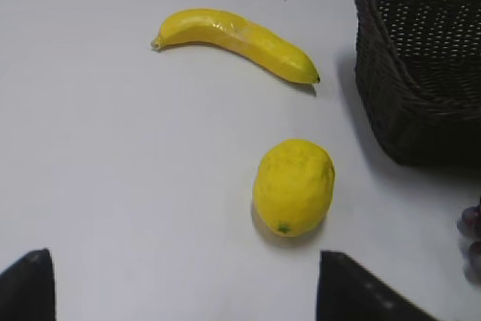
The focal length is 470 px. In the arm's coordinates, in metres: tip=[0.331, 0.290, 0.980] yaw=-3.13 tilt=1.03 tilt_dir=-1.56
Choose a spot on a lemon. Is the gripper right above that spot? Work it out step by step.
Lemon: at (294, 185)
Going straight down, the gripper lands: below the image
Offset right in the image ≈ 0.089 m
Offset up in the image ≈ 0.159 m
Image right, in the arm's axes = (cos(yaw), sin(yaw)) = (cos(-3.13), sin(-3.13)) = (-1.000, -0.012)
Image up, in the arm's axes = (-sin(yaw), cos(yaw)) = (0.012, -1.000)
Move = offset right * image right + offset up * image up = 0.089 * (-1.000, -0.012) + 0.159 * (0.012, -1.000) = (-0.087, -0.160) m
Target = tip + move = (0.331, 0.290) + (-0.087, -0.160) = (0.244, 0.130) m
Distance to move = sqrt((-0.087)^2 + (-0.160)^2) = 0.182 m
Lined up (within 0.02 m)? 0.182 >= 0.02, so no
